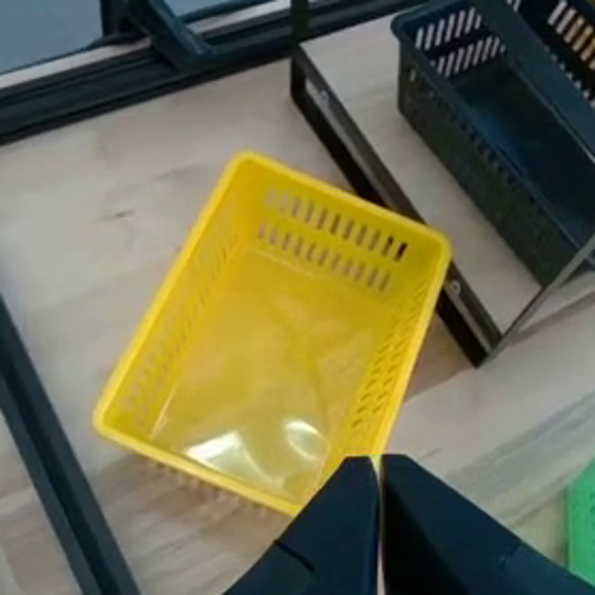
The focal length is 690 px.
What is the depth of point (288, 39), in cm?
41.4
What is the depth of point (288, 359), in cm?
35.5
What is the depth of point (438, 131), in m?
0.35
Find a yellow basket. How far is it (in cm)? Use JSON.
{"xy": [271, 327], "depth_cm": 36.0}
